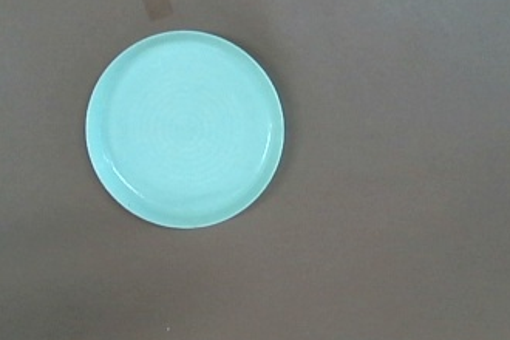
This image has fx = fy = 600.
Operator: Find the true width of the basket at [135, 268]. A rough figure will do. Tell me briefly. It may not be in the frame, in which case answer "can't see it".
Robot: can't see it
